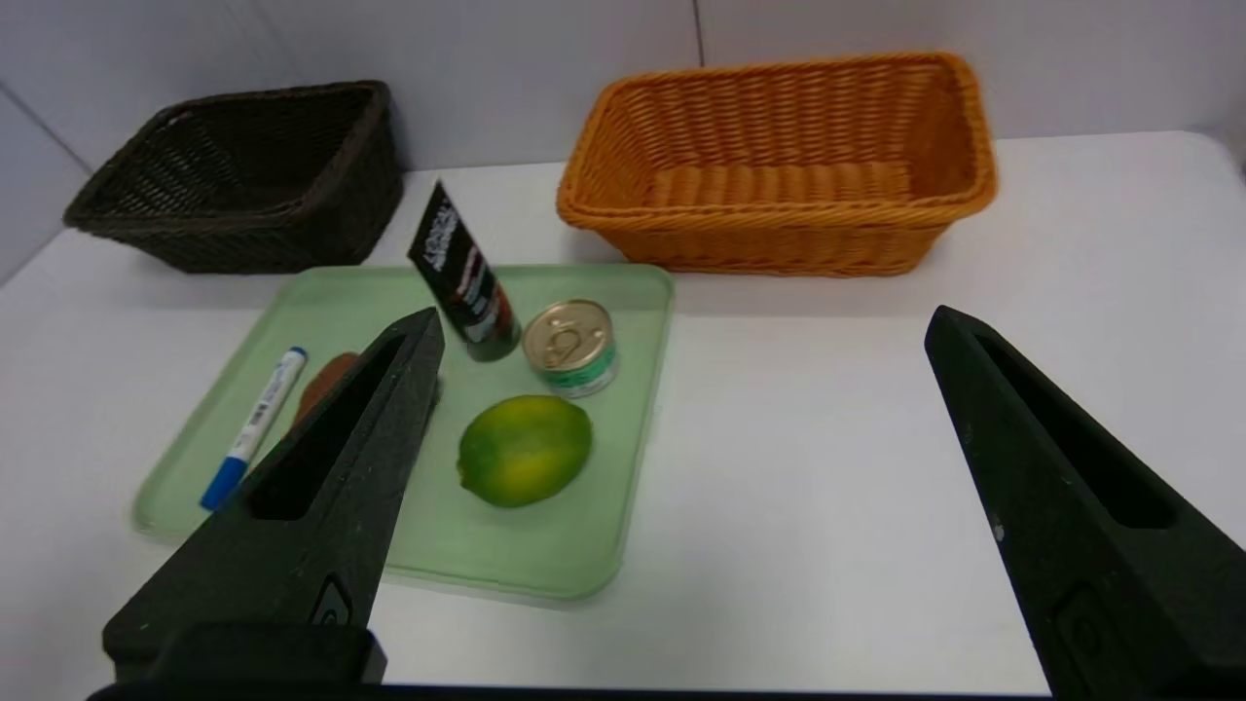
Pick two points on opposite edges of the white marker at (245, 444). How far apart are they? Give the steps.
Physical size: about 14.0 cm
Edge pixels: (209, 509), (301, 348)
Apparent size = sqrt((301 - 209)^2 + (509 - 348)^2) = 185 px
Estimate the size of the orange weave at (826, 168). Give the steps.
Physical size: about 28.4 cm
Edge pixels: (560, 189), (992, 156)
Apparent size = sqrt((992 - 560)^2 + (189 - 156)^2) = 433 px
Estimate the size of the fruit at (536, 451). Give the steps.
Physical size: about 7.7 cm
Edge pixels: (459, 451), (589, 451)
Apparent size = 589 - 459 = 130 px
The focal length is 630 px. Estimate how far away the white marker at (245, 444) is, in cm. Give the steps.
Distance from the camera = focal length * physical size / apparent size = 630 * 14.0 / 185 = 47.7 cm
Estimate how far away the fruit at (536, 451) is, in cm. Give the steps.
Distance from the camera = focal length * physical size / apparent size = 630 * 7.7 / 130 = 37.3 cm
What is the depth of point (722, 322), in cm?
46.7
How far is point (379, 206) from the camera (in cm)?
61.6
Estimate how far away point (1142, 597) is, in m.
0.064
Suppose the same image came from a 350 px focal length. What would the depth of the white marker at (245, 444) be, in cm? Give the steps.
Distance from the camera = focal length * physical size / apparent size = 350 * 14.0 / 185 = 26.5 cm
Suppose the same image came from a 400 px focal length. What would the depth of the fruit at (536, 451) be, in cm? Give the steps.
Distance from the camera = focal length * physical size / apparent size = 400 * 7.7 / 130 = 23.7 cm
